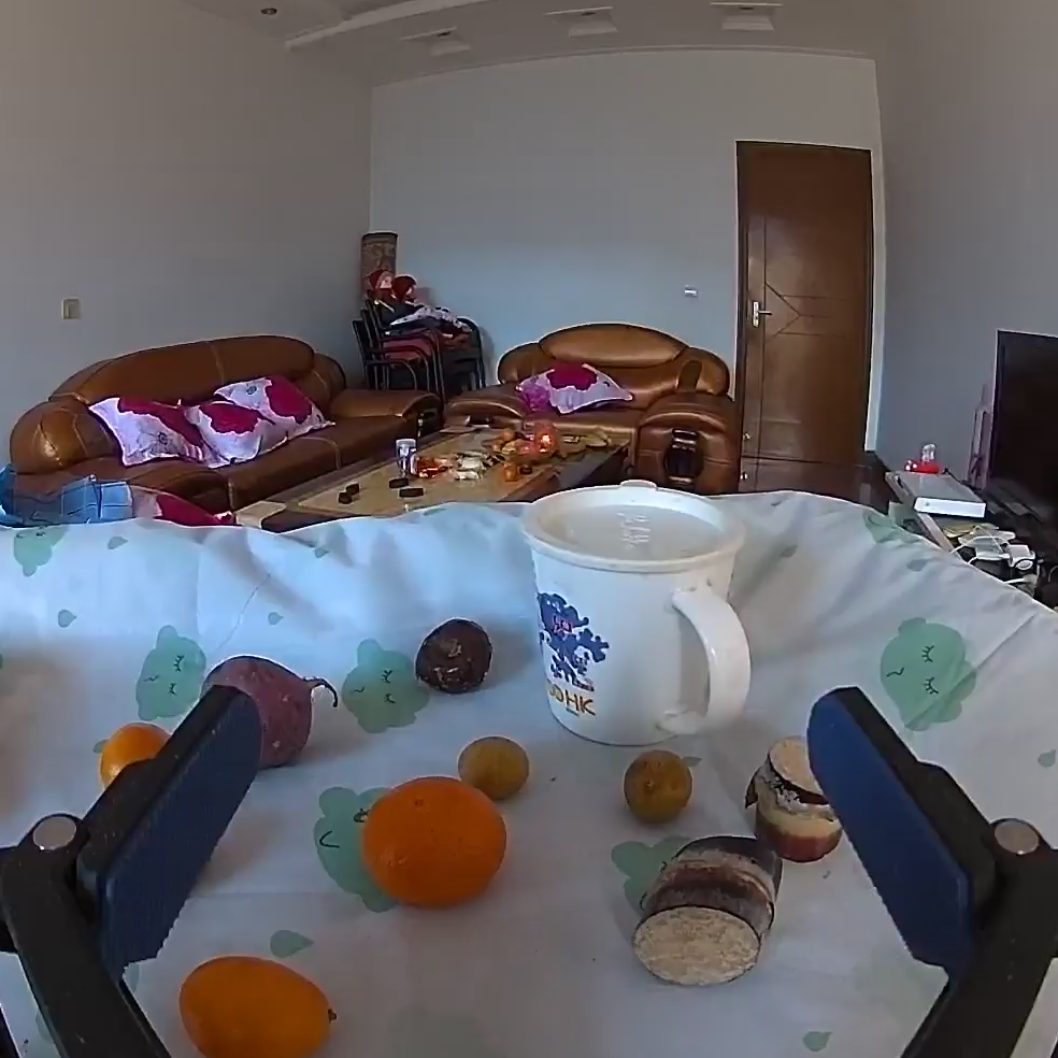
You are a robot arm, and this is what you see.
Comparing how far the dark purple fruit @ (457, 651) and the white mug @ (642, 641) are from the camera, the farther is the dark purple fruit.
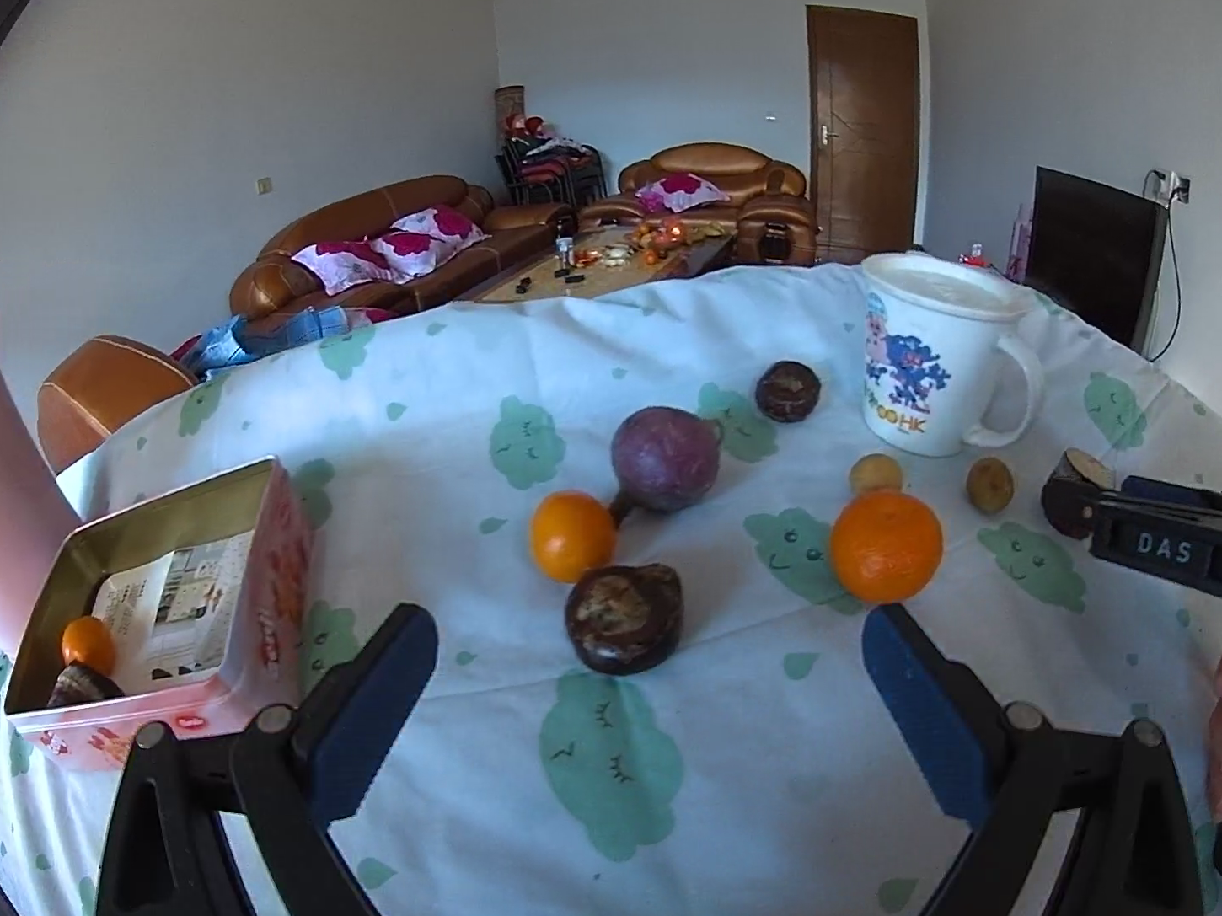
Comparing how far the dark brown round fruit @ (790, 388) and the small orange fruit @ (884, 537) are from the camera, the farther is the dark brown round fruit.
